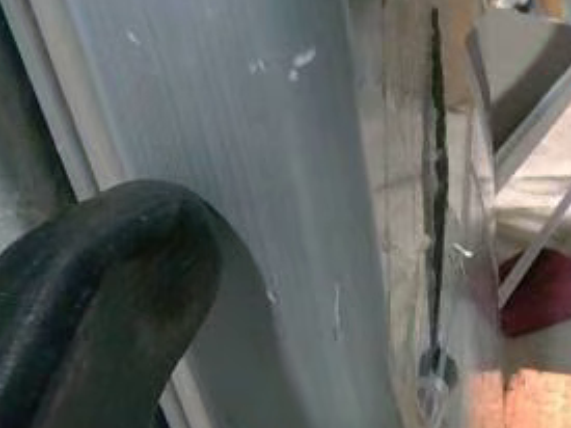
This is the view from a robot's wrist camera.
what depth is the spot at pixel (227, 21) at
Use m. 0.09 m
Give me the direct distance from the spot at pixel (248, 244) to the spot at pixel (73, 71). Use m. 0.03 m
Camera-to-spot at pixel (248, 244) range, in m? 0.10 m
